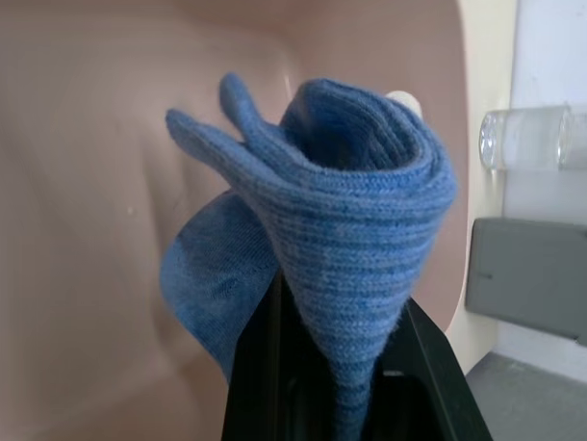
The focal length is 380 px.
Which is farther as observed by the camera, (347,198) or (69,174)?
(69,174)

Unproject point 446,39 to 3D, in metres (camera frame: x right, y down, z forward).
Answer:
(0.065, -0.076, 0.156)

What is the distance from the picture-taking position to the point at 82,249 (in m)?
0.15

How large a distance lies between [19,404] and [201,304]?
92 millimetres

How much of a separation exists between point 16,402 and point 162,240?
0.265 ft

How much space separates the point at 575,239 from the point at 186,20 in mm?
419

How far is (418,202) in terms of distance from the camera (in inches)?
2.12

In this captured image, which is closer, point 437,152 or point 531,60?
point 437,152

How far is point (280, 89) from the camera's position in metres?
0.21

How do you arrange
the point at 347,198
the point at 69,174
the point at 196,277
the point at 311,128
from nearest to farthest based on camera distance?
1. the point at 347,198
2. the point at 311,128
3. the point at 196,277
4. the point at 69,174

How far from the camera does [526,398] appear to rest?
47.5 cm

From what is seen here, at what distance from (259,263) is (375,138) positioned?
54mm

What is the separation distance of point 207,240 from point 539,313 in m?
0.43

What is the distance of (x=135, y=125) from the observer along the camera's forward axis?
0.16m

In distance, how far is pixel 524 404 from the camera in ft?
1.52

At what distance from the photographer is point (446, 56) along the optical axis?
15.9cm

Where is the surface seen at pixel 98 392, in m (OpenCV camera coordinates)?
(-0.083, 0.073, 0.158)

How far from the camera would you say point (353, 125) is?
0.07 meters

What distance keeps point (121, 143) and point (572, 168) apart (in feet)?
1.43

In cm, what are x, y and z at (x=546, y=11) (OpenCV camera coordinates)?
(31.0, -25.7, 44.9)

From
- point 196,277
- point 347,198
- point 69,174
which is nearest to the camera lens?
point 347,198

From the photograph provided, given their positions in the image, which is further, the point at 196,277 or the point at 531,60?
the point at 531,60

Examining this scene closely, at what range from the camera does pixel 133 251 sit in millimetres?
165
